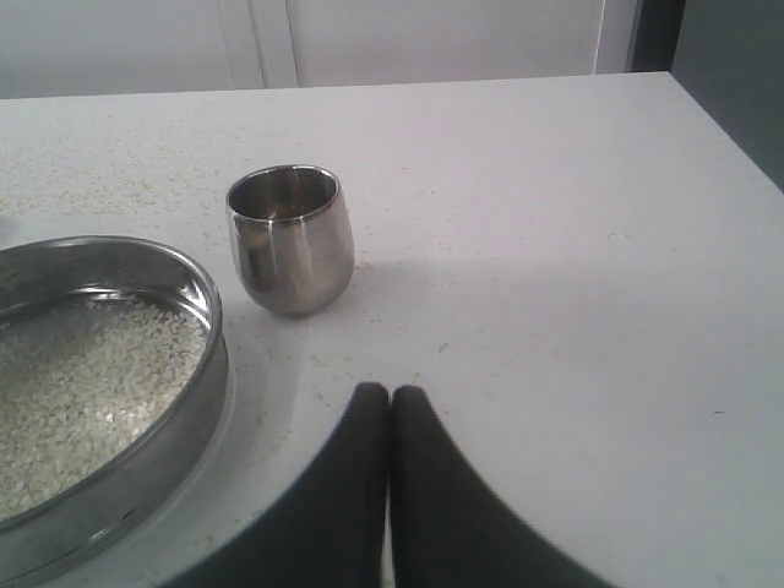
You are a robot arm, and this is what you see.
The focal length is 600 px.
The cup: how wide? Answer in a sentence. My estimate is 7.5 centimetres.
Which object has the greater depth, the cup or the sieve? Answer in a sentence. It's the cup.
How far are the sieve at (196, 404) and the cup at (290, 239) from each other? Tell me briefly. Roughly 10.8 centimetres.
